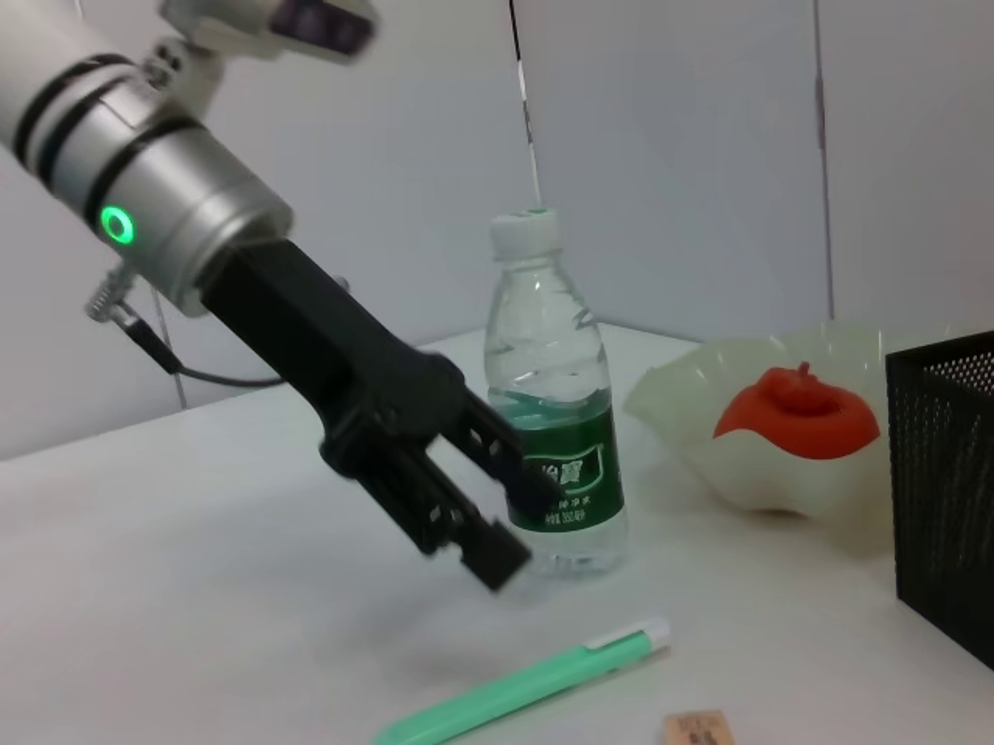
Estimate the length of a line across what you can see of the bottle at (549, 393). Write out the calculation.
Physical span: about 17.5 cm
Opposite edges: (526, 213), (573, 574)
Span in the image = sqrt((573 - 526)^2 + (574 - 213)^2) = 364 px
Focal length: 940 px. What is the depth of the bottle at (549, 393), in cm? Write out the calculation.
Depth = focal length * physical span / span in the image = 940 * 17.5 / 364 = 45.2 cm
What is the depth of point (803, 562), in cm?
44.5
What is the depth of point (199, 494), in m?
0.65
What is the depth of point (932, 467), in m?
0.36
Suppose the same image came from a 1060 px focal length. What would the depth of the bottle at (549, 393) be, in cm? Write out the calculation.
Depth = focal length * physical span / span in the image = 1060 * 17.5 / 364 = 51.0 cm
